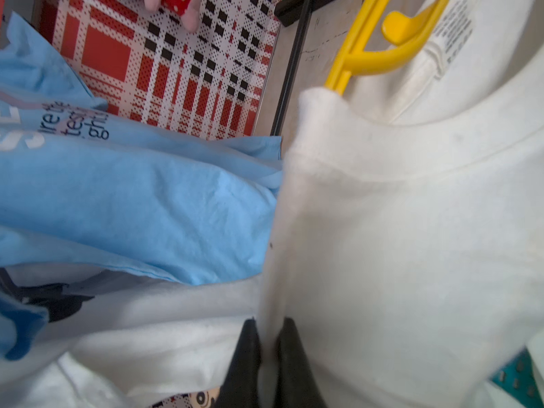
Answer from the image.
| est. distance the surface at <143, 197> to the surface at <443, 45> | 233 mm. |
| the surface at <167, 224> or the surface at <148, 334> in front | The surface at <148, 334>. |
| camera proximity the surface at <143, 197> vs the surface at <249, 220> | The surface at <143, 197>. |
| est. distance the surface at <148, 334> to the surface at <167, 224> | 91 mm. |
